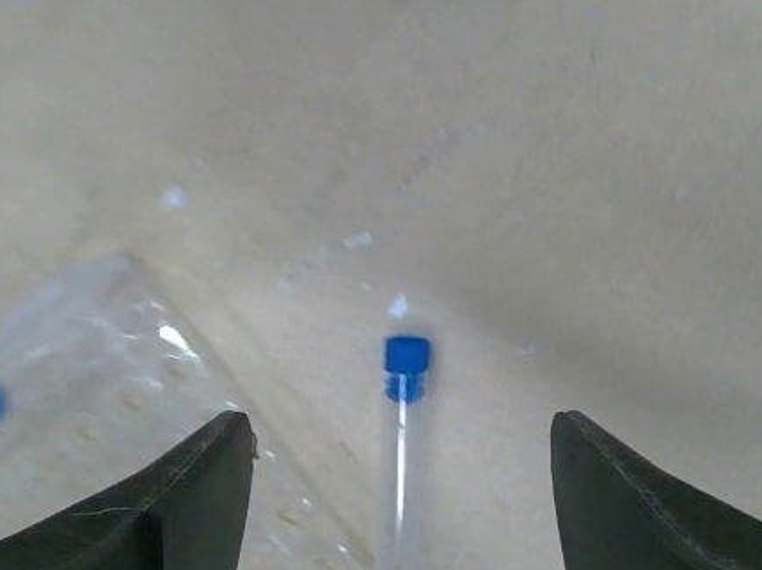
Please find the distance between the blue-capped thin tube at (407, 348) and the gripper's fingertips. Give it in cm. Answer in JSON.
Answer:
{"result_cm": 6.5}
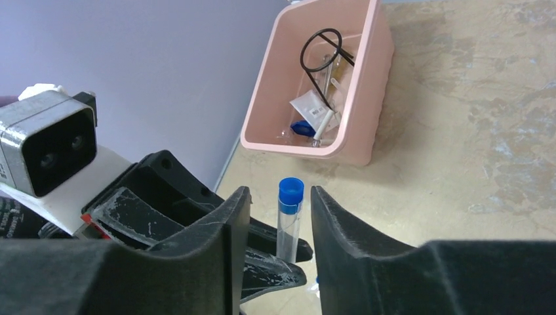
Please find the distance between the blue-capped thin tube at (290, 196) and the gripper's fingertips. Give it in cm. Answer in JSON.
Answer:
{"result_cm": 1.4}
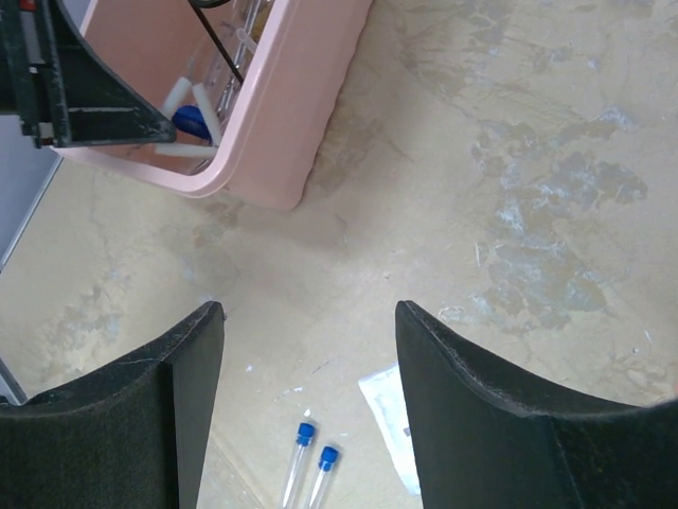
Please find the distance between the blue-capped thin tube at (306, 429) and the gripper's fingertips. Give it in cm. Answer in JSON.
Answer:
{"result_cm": 27.1}
